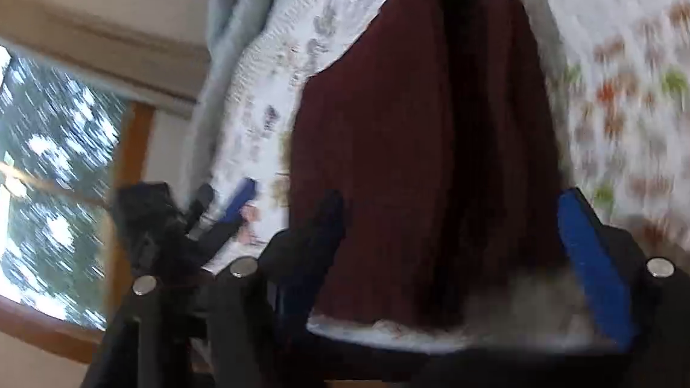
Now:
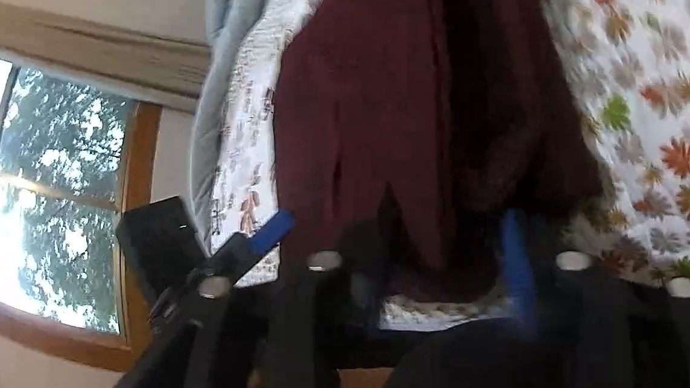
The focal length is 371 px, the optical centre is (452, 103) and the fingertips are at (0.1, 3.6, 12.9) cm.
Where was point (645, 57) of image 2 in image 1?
[632, 153]
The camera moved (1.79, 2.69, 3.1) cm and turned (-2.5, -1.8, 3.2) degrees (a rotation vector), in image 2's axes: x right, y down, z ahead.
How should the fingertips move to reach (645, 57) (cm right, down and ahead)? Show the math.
Same point in image 1: (632, 153)
Lens distortion: too large to triangulate
Depth: about 11.6 cm
Right of the camera: about 6.7 cm
Down from the camera: about -1.6 cm
From the fingertips = (right, down, depth) - fingertips = (6.7, -1.6, 11.6) - (0.1, 3.6, 12.9) = (6.6, -5.2, -1.3) cm
Between the fingers? no
